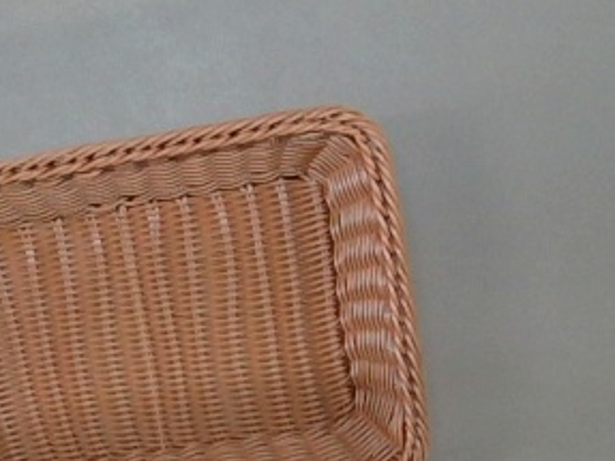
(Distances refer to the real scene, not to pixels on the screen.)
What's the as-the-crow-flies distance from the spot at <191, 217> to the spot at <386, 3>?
Approx. 19.0 cm.
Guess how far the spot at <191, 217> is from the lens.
Approx. 56.9 cm.
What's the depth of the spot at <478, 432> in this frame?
Approx. 60.0 cm.
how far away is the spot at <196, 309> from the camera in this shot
Approx. 57.0 cm.
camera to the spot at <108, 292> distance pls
Approx. 56.1 cm.
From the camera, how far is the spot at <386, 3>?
Approx. 58.7 cm.
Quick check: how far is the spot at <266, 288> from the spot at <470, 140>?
Approx. 16.9 cm.
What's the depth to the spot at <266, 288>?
Approx. 57.7 cm.
